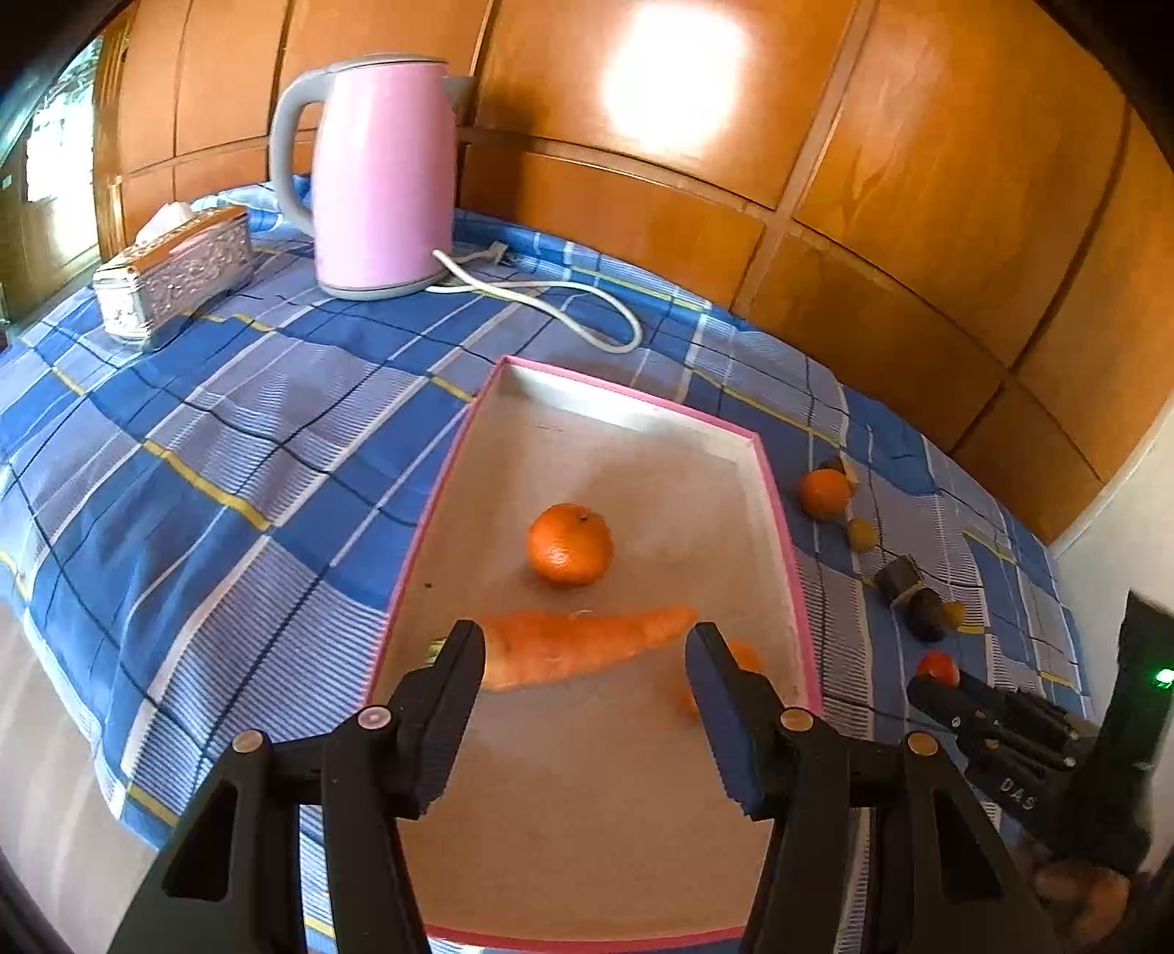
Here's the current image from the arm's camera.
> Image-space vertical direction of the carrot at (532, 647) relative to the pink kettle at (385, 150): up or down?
down
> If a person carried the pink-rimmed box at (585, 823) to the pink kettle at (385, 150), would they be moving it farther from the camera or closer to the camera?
farther
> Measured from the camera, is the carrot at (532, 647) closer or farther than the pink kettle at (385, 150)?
closer
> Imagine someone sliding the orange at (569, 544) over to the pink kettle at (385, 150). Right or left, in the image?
left
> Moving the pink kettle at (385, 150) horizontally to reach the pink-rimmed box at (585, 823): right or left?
right
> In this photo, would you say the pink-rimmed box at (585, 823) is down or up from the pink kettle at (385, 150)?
down
